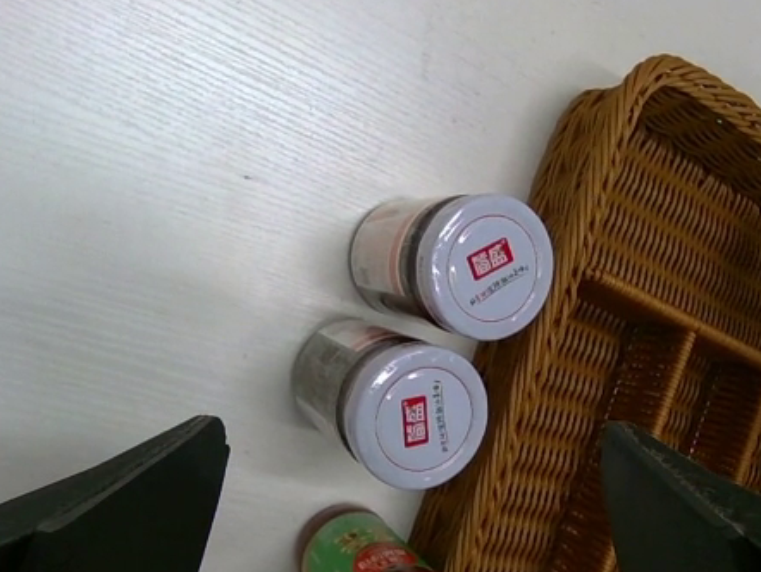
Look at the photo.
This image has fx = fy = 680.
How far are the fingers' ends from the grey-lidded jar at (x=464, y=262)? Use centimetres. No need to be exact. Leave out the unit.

14

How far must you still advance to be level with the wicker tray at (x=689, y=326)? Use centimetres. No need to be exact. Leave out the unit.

18

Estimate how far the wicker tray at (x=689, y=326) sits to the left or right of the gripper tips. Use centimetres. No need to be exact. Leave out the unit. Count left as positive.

-15

